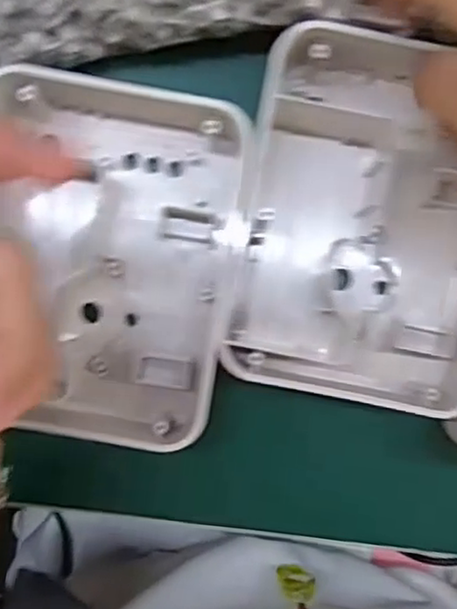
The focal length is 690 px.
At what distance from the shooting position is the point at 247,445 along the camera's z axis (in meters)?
0.33

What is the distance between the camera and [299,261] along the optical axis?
0.934 ft

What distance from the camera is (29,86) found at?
25.5cm

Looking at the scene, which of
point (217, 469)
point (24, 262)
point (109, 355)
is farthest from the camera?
point (217, 469)

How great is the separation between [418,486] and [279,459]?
0.07 meters

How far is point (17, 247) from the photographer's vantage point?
0.17 metres

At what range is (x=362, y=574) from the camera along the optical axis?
31.4cm

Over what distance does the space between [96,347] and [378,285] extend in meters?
0.12

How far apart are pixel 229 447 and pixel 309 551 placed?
0.209 ft

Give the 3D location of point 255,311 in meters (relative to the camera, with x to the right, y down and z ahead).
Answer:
(0.011, 0.004, 0.281)

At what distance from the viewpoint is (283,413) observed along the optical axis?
0.34 meters

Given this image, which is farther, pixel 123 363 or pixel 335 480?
pixel 335 480

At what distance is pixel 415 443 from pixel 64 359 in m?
0.18

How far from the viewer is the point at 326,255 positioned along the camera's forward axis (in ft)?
0.94

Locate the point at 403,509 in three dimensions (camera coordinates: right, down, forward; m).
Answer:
(0.088, 0.104, 0.338)

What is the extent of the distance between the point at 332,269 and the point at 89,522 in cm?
22.1

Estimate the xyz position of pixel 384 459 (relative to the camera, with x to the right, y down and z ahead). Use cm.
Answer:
(7.8, 7.9, 33.9)

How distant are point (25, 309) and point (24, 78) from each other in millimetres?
122

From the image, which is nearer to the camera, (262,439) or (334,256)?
(334,256)

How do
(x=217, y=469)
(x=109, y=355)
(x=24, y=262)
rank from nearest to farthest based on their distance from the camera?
(x=24, y=262) < (x=109, y=355) < (x=217, y=469)

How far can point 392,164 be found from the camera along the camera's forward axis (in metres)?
0.28

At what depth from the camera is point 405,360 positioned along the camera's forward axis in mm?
286

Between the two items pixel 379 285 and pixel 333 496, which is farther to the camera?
pixel 333 496
